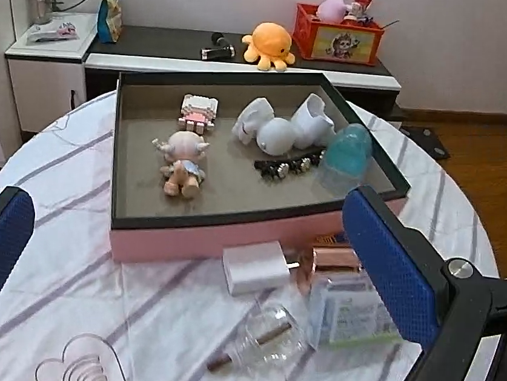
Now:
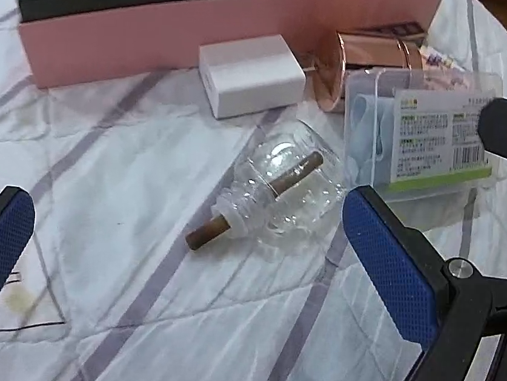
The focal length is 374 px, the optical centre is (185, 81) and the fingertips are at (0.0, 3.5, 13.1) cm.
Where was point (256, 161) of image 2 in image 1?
[250, 326]
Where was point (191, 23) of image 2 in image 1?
[219, 235]
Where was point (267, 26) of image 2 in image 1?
[270, 235]
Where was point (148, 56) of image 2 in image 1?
[190, 252]
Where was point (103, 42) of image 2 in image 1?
[163, 244]
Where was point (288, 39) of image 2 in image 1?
[283, 243]
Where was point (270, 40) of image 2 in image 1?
[270, 246]
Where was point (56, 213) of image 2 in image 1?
[130, 346]
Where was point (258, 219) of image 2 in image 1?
[248, 358]
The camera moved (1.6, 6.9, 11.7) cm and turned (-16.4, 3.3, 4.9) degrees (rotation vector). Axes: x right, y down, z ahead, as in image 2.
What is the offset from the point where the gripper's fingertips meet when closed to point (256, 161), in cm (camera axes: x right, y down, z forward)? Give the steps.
Match in image 1: (250, 326)
Lens distortion: too large to triangulate
Depth ≈ 17.3 cm
Right of the camera ≈ 3.4 cm
Down from the camera ≈ 3.8 cm
Offset = (right, down, depth) - fingertips = (3.4, 3.8, 17.3) - (0.0, 3.5, 13.1) = (3.4, 0.3, 4.2) cm
Is that point where the fingertips would close? no
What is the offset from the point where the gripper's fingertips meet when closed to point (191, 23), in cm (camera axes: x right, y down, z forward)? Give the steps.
Match in image 1: (219, 235)
Lens distortion: too large to triangulate
Depth ≈ 19.6 cm
Right of the camera = (x - centre x) · depth / focal length = (191 - 185) · 19.6 / 374 = 0.3 cm
Down from the camera = (y - centre y) · depth / focal length = (23 - 81) · 19.6 / 374 = -3.0 cm
Offset = (right, down, depth) - fingertips = (0.3, -3.0, 19.6) - (0.0, 3.5, 13.1) = (0.3, -6.5, 6.5) cm
Is that point where the fingertips would close? no
